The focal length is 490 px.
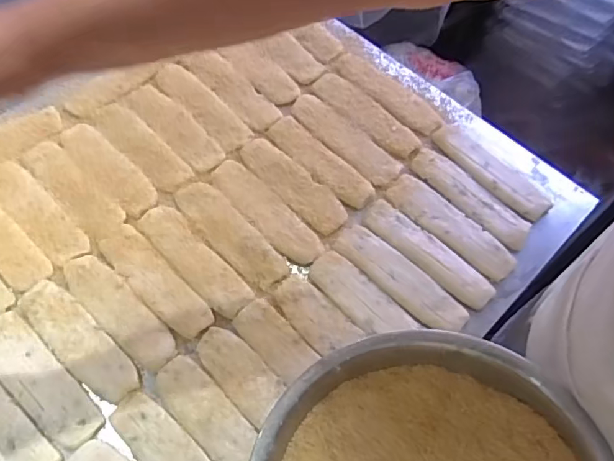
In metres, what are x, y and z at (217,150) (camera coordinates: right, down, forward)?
(-0.129, -0.113, 0.743)

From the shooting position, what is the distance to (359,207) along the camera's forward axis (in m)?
0.70

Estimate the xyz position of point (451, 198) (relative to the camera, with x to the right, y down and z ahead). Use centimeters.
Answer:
(20.6, -4.3, 70.9)

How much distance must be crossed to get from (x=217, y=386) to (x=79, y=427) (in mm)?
155

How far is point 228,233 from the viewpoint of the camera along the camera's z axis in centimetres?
66.7

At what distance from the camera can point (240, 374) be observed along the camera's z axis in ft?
1.85

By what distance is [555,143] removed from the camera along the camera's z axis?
117.7 centimetres

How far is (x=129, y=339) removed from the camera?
0.58 meters

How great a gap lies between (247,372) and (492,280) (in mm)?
338

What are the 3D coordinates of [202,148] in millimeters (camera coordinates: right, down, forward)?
(-151, -115, 744)

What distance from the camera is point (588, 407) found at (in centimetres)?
42.2

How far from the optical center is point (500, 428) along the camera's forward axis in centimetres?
47.2

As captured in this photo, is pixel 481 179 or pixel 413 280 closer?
pixel 413 280

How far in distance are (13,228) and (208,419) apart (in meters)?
0.37

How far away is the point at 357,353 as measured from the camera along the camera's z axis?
498 mm

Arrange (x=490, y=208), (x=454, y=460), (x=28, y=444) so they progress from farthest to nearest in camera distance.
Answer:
1. (x=490, y=208)
2. (x=28, y=444)
3. (x=454, y=460)

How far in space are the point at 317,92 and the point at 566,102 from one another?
642mm

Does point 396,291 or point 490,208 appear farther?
point 490,208

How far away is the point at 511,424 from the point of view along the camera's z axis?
471mm

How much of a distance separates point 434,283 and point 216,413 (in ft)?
1.03

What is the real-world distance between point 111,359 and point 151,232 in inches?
6.91

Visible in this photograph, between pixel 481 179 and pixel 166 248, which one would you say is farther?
pixel 481 179

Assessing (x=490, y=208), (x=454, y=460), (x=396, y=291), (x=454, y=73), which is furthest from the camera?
(x=454, y=73)
